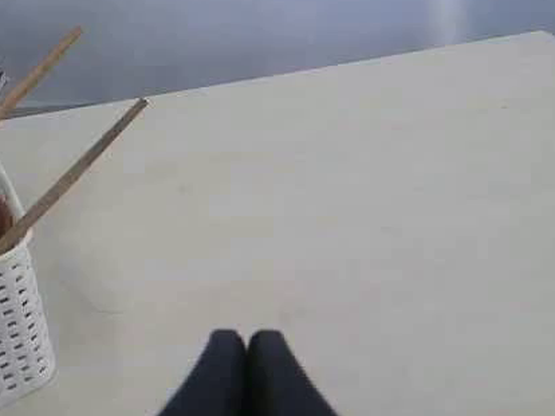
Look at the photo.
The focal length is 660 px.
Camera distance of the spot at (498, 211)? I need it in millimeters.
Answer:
around 452 millimeters
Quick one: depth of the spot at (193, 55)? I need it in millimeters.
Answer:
around 897 millimeters
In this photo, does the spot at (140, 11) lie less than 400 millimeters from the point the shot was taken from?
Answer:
no
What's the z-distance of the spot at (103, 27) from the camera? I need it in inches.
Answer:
around 33.6 inches
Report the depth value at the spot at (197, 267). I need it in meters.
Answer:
around 0.421 meters
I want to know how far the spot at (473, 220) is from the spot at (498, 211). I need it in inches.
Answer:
around 0.8 inches
